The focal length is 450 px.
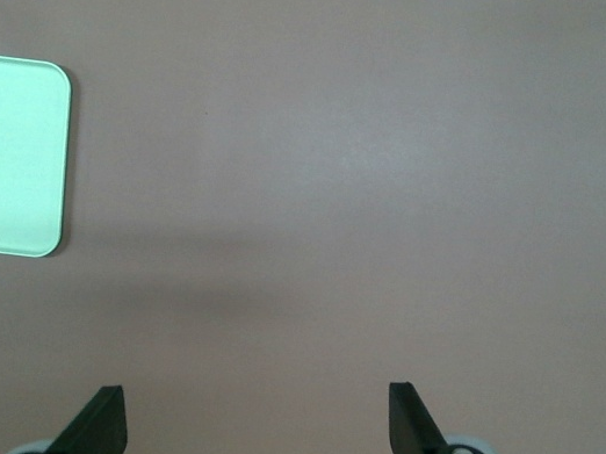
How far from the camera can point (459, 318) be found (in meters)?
0.65

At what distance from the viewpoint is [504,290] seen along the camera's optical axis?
646 mm

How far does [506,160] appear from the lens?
628 mm

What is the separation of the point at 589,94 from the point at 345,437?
59.2 cm

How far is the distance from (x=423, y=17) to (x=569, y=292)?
435 millimetres

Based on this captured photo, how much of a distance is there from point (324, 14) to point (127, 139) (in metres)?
0.32

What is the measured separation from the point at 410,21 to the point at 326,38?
11.4cm

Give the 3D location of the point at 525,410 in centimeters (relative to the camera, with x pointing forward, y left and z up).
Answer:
(66.5, -32.6, -26.9)

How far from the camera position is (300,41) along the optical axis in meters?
0.60

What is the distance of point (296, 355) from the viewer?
2.124 feet

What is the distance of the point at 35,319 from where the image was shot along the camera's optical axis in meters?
0.63

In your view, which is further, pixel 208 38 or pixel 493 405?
pixel 493 405

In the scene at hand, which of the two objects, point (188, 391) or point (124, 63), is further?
point (188, 391)

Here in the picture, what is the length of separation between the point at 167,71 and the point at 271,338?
39.8 centimetres

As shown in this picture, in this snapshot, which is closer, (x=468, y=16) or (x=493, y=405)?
(x=468, y=16)

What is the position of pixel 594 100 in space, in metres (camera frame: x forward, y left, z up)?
(0.622, -0.399, 0.173)

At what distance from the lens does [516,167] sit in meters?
0.63

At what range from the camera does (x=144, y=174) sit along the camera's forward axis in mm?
615

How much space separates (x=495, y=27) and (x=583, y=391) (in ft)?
1.75

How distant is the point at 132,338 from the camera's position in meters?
0.64

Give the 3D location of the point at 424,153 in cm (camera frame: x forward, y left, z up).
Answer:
(62.3, -16.6, 10.1)
